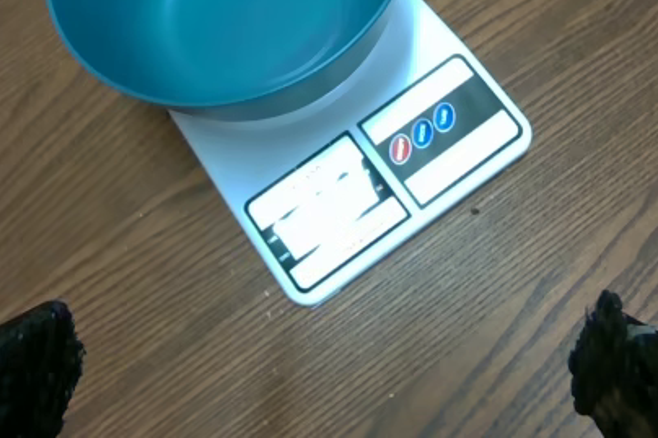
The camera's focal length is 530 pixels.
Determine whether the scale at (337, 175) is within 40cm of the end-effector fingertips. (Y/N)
Y
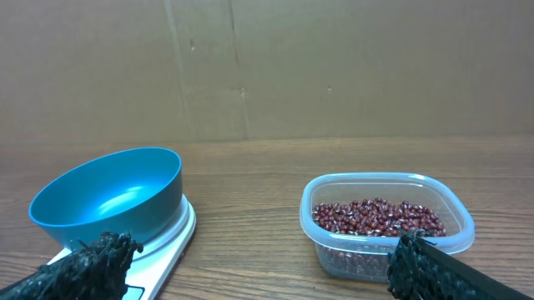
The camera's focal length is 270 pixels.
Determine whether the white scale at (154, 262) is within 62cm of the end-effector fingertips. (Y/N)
Y
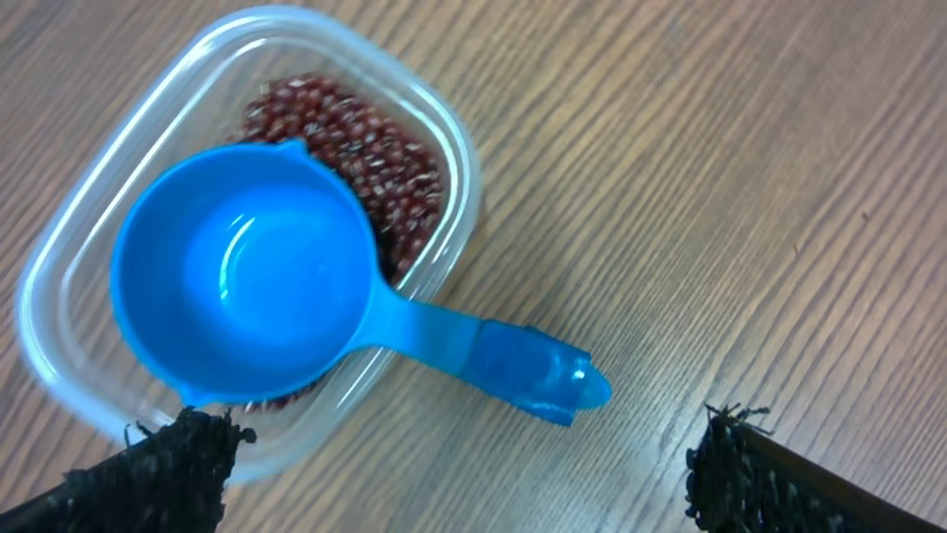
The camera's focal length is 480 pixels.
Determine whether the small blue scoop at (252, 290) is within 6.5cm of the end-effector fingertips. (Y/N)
N
